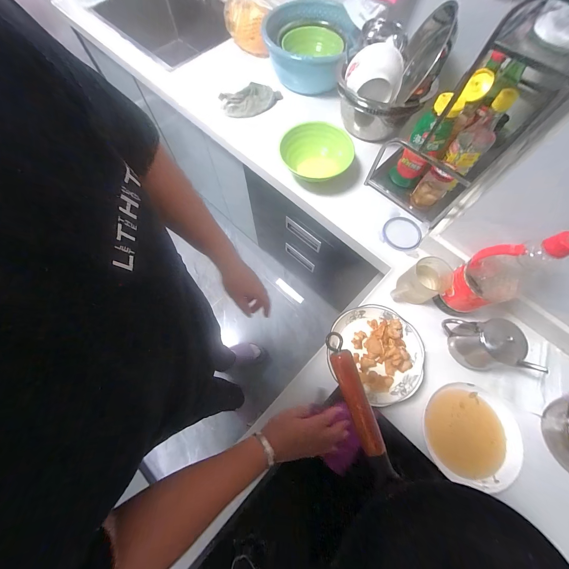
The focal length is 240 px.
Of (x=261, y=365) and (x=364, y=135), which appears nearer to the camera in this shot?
(x=364, y=135)

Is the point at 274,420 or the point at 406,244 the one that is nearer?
the point at 274,420

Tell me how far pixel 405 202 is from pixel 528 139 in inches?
10.72

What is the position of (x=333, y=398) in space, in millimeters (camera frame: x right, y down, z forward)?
(98, 230, 490)

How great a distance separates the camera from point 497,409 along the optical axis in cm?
48.1

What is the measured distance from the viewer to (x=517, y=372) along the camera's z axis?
52.9 centimetres

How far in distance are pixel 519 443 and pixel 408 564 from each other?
0.32 metres

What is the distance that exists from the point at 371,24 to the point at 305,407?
3.110 feet

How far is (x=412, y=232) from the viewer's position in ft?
2.08

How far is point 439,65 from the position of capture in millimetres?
571

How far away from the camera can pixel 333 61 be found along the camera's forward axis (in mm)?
681

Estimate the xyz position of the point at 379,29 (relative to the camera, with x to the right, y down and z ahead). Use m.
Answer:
(0.249, -0.665, 0.634)

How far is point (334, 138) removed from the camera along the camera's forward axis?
670 millimetres

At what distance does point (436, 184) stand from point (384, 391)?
502 mm

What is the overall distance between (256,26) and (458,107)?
0.77 meters

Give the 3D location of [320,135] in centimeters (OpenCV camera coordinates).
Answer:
(10.2, -41.9, 68.1)

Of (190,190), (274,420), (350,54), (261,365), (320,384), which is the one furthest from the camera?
(261,365)

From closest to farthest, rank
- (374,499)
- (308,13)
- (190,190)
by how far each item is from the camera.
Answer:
(190,190)
(374,499)
(308,13)

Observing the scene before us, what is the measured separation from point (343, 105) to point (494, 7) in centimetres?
37.9

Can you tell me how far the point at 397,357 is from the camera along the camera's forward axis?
0.49m

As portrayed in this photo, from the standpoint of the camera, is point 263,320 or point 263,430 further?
point 263,320

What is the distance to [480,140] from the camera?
572mm

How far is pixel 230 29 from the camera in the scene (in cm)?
85.0
